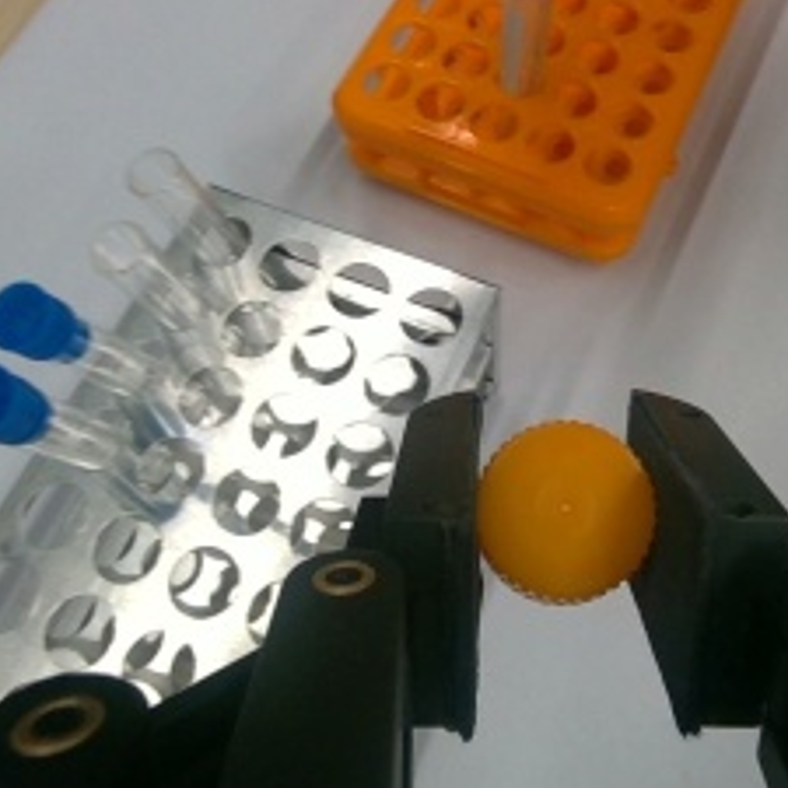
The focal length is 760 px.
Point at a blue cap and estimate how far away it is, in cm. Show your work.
Position in the image: (36, 327)
Endpoints: (36, 285), (36, 358)
Size in pixels = 358 − 285 = 73 px
Actual size ≈ 1.7 cm
Depth = focal length × actual size / size in pixels = 760 × 1.7 / 73 = 17.7 cm
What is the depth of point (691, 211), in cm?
32.2
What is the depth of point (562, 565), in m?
0.09
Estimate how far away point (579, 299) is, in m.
0.31
